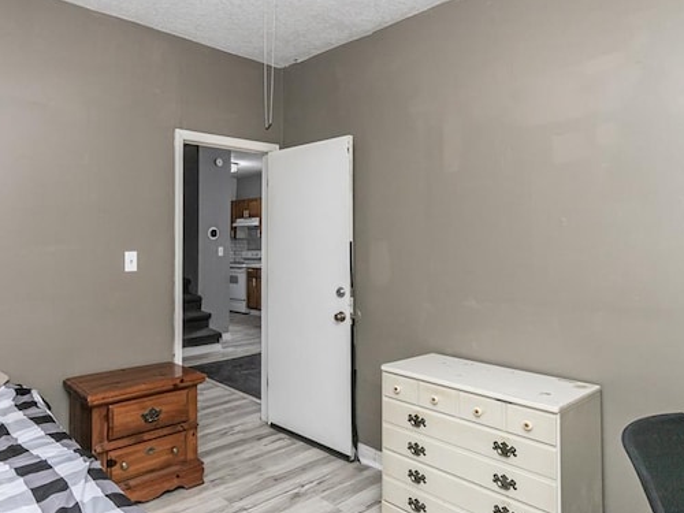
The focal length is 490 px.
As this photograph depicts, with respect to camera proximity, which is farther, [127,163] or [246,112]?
[246,112]

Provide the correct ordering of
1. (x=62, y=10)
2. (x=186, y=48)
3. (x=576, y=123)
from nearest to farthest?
(x=576, y=123) < (x=62, y=10) < (x=186, y=48)

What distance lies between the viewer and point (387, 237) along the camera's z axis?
3.12 meters

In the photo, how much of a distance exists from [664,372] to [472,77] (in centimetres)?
171

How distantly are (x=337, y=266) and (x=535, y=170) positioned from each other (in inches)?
53.3

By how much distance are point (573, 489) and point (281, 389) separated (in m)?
2.19

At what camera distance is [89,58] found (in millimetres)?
2873

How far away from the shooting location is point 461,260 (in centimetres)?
273

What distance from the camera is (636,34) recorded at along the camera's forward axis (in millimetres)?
2124

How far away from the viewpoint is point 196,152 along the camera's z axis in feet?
22.4

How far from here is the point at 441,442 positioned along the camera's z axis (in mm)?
2262

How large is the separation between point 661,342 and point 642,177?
70 cm

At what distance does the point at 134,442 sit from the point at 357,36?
9.36ft

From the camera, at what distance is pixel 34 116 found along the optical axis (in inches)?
105

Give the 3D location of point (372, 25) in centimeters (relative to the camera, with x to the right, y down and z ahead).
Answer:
(19, -146, 312)

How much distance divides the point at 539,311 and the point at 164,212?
92.6 inches

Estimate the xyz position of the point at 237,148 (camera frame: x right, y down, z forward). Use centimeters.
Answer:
(-78, -81, 362)

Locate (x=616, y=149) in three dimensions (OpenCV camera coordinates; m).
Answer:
(1.20, -0.47, 2.17)

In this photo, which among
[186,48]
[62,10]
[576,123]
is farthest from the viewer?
[186,48]

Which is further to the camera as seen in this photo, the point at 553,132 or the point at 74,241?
the point at 74,241

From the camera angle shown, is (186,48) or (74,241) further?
(186,48)

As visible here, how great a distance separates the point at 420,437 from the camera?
7.69ft

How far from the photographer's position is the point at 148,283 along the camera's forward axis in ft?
10.2
